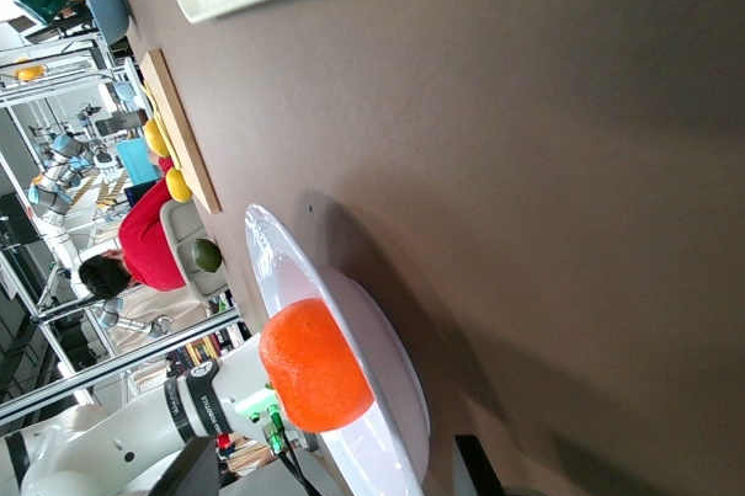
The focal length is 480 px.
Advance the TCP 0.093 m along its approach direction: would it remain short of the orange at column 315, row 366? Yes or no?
no
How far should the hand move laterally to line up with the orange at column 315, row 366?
0.5 in to the left, more or less.
